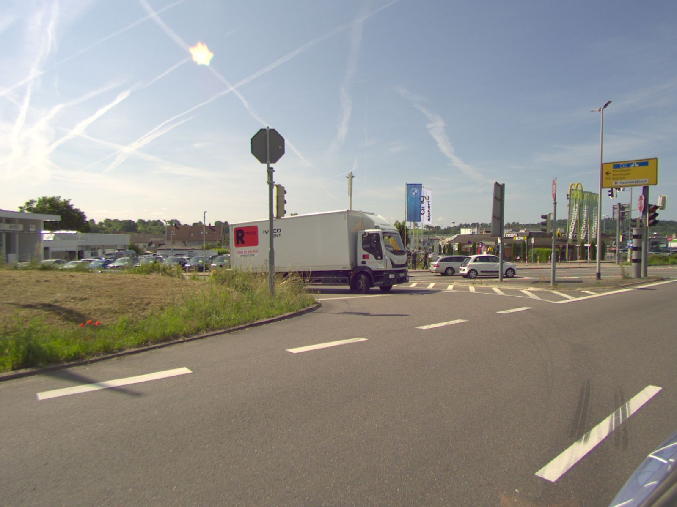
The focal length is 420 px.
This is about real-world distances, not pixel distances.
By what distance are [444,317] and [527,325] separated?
5.39 ft

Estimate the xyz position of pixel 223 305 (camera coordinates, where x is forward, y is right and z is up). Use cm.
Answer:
(944, -261, -113)

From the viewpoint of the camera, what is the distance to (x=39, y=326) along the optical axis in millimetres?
6122

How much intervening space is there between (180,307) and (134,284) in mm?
4782

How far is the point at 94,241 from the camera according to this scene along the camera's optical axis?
242ft

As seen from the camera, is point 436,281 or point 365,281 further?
point 436,281

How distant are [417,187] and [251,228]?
77.1ft

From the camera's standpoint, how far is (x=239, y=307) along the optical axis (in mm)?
9489

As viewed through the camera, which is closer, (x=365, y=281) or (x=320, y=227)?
(x=365, y=281)

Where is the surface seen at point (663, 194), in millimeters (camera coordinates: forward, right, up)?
(40684, 30651, 5370)

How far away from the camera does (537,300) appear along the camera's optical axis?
1286 centimetres

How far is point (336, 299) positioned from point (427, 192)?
30541 mm

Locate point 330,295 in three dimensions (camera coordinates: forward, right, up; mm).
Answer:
(17924, -352, -1704)

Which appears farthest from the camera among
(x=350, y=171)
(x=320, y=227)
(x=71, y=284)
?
(x=350, y=171)

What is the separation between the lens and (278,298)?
12.2m

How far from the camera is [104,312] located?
849 centimetres

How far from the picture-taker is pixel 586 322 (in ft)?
29.0

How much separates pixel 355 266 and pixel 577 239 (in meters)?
60.3

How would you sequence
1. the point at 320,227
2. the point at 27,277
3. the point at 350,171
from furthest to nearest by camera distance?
1. the point at 350,171
2. the point at 320,227
3. the point at 27,277

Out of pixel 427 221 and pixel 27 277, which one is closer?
pixel 27 277

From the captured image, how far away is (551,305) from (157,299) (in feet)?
33.5

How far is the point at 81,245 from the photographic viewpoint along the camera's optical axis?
69.8m

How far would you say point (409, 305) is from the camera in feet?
39.3
